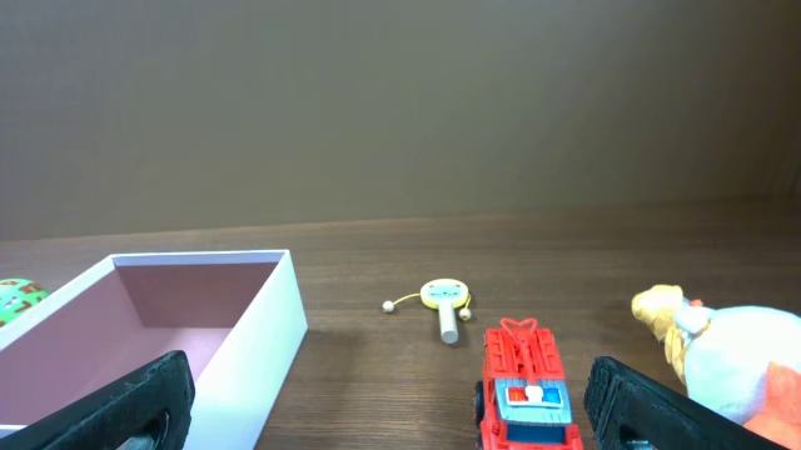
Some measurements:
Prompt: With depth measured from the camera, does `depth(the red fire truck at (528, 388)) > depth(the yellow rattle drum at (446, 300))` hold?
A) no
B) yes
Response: A

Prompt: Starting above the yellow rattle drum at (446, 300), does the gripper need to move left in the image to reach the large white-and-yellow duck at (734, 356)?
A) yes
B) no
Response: B

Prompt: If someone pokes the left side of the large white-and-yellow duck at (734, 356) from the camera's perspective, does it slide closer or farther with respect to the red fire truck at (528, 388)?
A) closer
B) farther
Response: B

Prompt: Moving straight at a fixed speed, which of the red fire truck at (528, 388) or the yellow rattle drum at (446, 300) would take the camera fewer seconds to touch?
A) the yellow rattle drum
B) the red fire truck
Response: B

